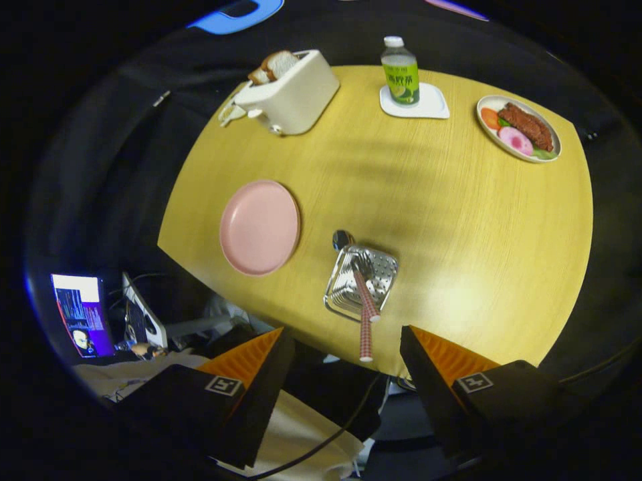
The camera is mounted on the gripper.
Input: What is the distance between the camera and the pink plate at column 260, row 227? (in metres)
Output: 0.441 m
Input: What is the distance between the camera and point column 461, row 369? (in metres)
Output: 0.071 m
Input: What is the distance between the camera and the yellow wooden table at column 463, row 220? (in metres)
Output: 0.294 m
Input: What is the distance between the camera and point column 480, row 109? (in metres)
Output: 0.263 m
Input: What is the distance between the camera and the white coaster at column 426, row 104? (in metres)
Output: 0.323 m
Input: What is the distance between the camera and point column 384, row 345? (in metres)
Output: 0.317 m
